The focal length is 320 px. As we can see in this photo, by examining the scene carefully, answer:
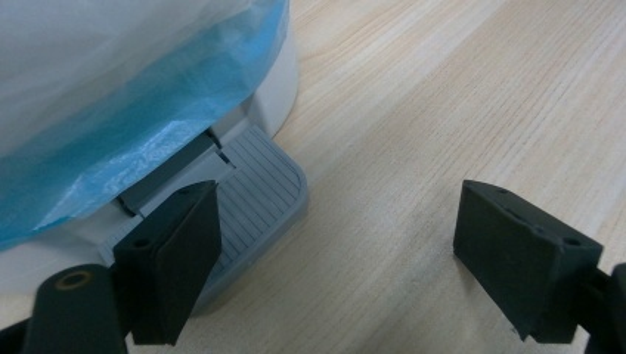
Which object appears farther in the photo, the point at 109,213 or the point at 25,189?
the point at 109,213

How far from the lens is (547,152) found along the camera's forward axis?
4.76 inches

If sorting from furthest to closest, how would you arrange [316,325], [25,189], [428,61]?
1. [428,61]
2. [316,325]
3. [25,189]

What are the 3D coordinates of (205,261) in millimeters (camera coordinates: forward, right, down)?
(82, -28, 22)

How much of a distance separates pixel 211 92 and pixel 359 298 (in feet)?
0.26

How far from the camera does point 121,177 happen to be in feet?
0.29

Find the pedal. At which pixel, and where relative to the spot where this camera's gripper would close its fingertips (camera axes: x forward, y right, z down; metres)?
[259, 192], offset (0.001, -0.029, -0.002)

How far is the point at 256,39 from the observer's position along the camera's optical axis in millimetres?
95

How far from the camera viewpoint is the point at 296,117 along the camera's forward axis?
0.487 feet

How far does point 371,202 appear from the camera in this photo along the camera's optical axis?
120mm

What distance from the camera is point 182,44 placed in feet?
0.26

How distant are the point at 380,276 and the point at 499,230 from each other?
0.142 feet

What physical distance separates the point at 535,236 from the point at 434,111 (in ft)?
0.28

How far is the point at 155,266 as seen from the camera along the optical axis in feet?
0.20

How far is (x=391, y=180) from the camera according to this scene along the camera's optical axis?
12.4 centimetres

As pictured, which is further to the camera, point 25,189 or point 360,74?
point 360,74

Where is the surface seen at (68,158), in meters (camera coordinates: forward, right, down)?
(0.080, -0.061, -0.005)

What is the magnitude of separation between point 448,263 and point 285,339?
58mm
